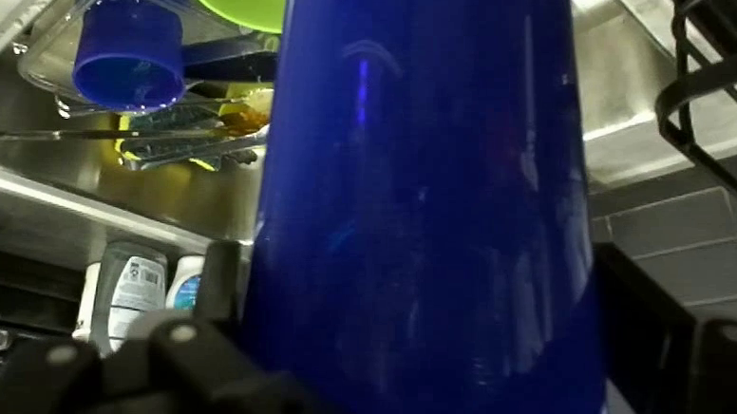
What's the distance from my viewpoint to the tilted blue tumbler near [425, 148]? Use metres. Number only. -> 0.133
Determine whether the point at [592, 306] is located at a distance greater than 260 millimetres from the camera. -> No.
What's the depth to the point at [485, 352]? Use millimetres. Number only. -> 123
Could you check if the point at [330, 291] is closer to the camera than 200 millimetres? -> Yes.
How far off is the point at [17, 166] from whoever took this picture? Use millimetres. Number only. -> 553
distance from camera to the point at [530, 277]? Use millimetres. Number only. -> 130
